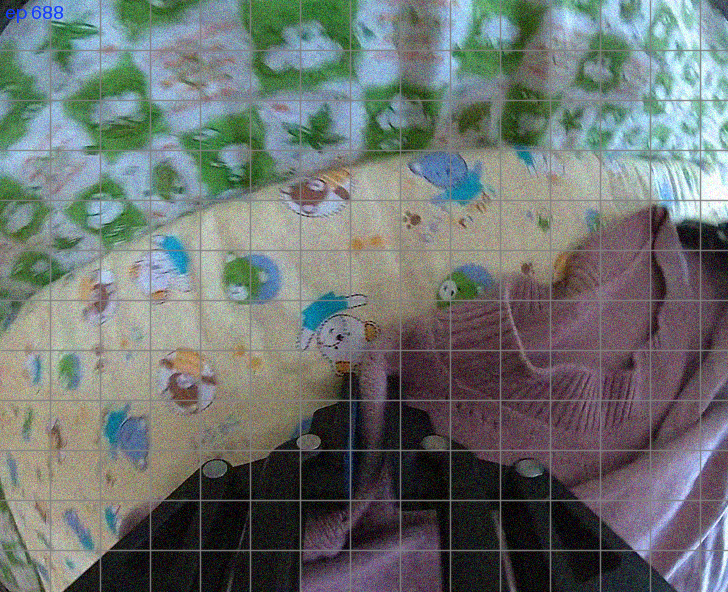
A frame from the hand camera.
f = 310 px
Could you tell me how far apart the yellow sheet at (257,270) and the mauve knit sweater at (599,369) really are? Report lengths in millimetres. approx. 171 millimeters
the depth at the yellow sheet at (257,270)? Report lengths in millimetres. approx. 140 millimeters
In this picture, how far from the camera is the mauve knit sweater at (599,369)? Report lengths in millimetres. approx. 111 millimeters
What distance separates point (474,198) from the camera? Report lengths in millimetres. approx. 153 millimeters
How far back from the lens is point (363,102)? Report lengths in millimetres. approx. 138 millimeters
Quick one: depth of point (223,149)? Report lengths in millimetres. approx. 135 millimeters
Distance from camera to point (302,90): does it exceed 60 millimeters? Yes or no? yes
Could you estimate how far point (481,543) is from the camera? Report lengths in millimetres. approx. 42 millimeters
